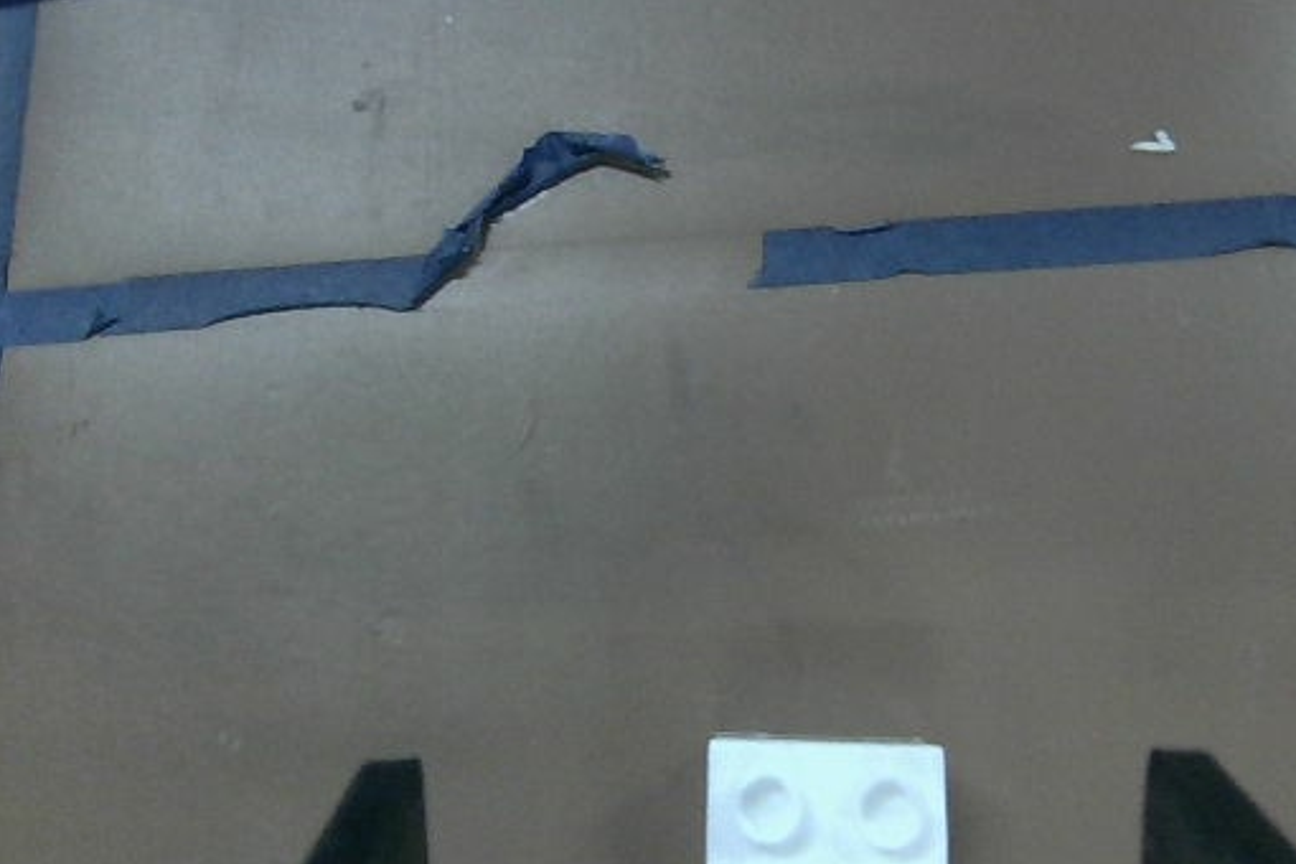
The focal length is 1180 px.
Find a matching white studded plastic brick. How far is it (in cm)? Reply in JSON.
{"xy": [824, 827], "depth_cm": 15.6}
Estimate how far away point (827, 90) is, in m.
0.207
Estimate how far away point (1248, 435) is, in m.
0.187
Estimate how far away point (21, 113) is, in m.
0.214
